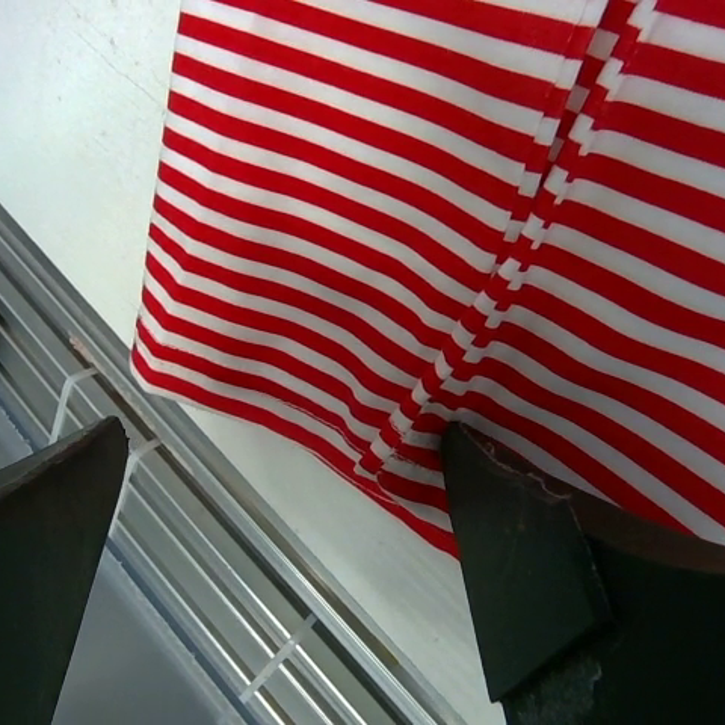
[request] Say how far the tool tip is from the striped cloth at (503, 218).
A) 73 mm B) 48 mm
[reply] A
